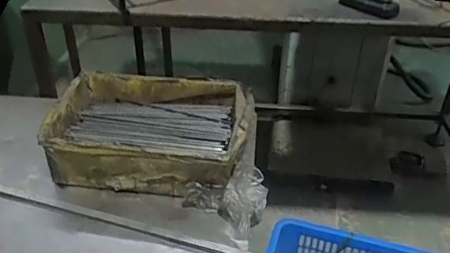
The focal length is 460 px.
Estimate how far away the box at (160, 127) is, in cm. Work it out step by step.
Edges: (38, 129), (246, 142)
Physical size ~ 28.9 cm
Size in the image = sqrt((246 - 38)**2 + (142 - 129)**2) = 208 px
Distance from the camera = focal length * physical size / size in the image = 460 * 28.9 / 208 = 63.9 cm
